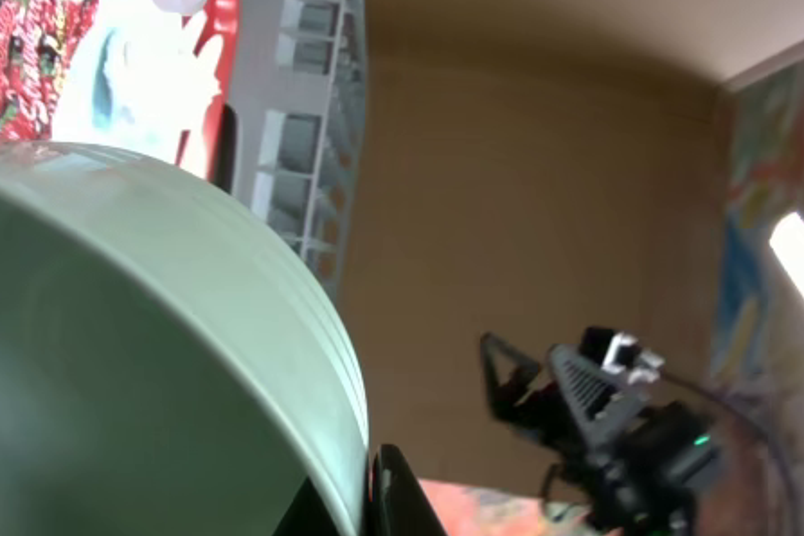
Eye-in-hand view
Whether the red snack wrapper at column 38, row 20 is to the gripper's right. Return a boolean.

False

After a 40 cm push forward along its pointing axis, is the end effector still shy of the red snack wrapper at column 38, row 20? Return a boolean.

False

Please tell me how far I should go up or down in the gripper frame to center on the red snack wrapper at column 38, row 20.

Up: 5.9 cm

